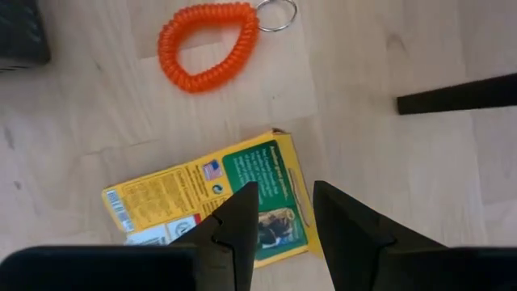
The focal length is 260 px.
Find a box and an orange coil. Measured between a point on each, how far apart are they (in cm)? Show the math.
Box: pixel (162, 202), depth: about 14.7 cm
Orange coil: pixel (198, 16), depth: about 14.3 cm
Gap in the image plane: about 10.5 cm
Depth gap = 14.7 - 14.3 = 0.4 cm
Total distance = sqrt(gap in the image plane^2 + depth gap^2) = sqrt(10.5^2 + 0.4^2) = 10.5 cm
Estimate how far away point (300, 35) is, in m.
0.151
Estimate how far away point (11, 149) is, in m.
0.146
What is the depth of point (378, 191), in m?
0.161
